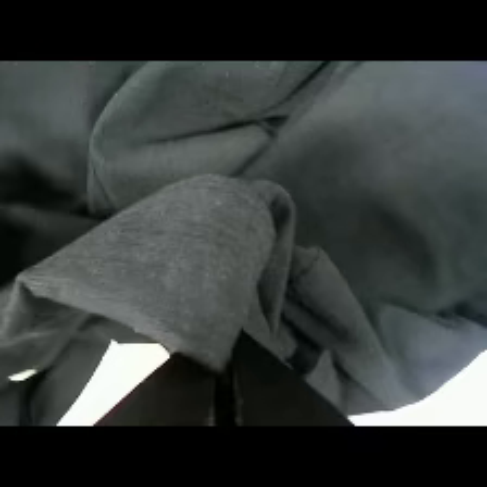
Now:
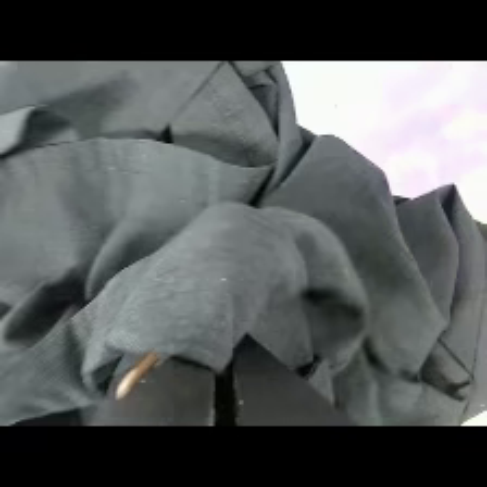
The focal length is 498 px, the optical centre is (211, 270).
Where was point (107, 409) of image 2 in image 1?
moved
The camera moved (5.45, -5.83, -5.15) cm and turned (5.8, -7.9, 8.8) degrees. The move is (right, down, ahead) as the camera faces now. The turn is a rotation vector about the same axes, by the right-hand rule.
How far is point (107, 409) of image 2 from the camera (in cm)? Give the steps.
Match in image 1: it moved, so can't triangulate
Depth by eye ≈ 12.7 cm
